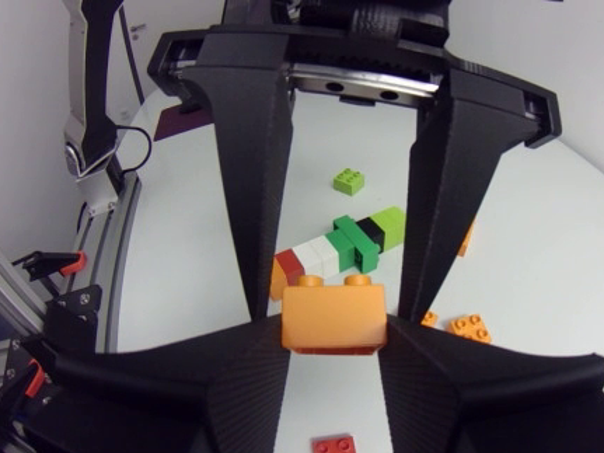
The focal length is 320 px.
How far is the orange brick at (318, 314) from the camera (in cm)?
10.2
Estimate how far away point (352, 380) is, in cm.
25.4
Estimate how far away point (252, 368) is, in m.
0.07
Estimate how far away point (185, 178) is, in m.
0.50
